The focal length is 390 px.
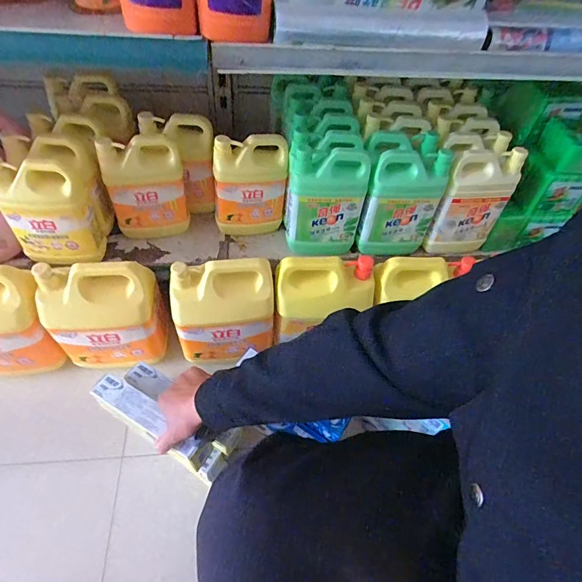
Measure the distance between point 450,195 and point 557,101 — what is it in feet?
0.922

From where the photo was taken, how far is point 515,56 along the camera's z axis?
22.74 inches

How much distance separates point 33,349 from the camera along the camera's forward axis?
749mm

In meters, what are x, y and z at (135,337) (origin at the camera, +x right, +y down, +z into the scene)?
(-0.299, 0.090, 0.757)

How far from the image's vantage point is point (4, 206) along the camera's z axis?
2.179 ft

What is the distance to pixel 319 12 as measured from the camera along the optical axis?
531 millimetres

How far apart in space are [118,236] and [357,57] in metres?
0.580

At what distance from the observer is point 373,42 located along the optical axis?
0.552 metres

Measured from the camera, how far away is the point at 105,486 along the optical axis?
2.383ft

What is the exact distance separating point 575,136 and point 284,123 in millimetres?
570

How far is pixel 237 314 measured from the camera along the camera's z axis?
0.733 metres

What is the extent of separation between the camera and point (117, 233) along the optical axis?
83.6cm

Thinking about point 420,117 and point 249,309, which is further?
point 420,117

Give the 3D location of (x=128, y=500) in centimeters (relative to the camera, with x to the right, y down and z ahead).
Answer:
(-29.7, 38.3, 71.8)

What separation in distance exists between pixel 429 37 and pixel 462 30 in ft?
0.151

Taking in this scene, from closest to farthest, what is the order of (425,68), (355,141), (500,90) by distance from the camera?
1. (425,68)
2. (355,141)
3. (500,90)

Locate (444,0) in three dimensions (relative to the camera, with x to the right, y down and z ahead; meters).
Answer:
(0.215, -0.407, 0.551)

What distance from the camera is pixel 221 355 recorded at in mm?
832

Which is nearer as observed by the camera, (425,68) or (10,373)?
(425,68)

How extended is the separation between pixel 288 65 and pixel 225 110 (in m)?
0.400

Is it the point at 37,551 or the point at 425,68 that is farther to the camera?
the point at 37,551

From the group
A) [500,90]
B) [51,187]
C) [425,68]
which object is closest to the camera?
[425,68]

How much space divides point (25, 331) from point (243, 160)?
0.501 m
